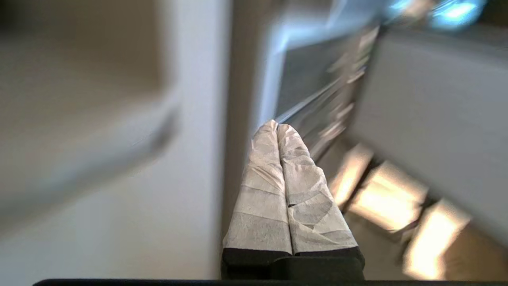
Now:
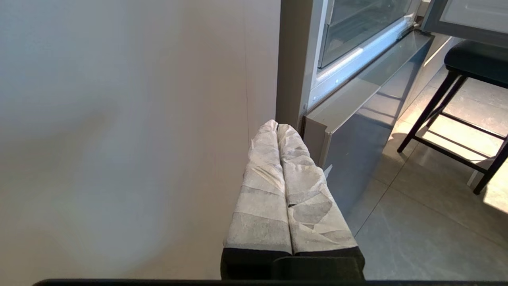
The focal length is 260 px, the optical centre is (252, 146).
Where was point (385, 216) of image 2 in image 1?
out of view
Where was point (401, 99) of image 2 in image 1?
hidden
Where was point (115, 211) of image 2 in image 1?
out of view
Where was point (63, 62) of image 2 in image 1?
out of view
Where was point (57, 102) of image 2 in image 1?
out of view
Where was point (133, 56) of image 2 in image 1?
out of view
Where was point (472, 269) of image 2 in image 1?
out of view
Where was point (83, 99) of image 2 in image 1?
out of view
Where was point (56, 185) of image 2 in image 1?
out of view
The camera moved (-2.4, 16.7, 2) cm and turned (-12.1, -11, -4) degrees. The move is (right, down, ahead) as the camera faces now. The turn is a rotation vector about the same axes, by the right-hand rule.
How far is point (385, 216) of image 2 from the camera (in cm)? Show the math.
Same point in image 1: out of view, so can't triangulate
Depth ≈ 116.9 cm
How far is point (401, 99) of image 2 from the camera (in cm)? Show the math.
Same point in image 1: hidden, so can't triangulate
Depth ≈ 81.4 cm
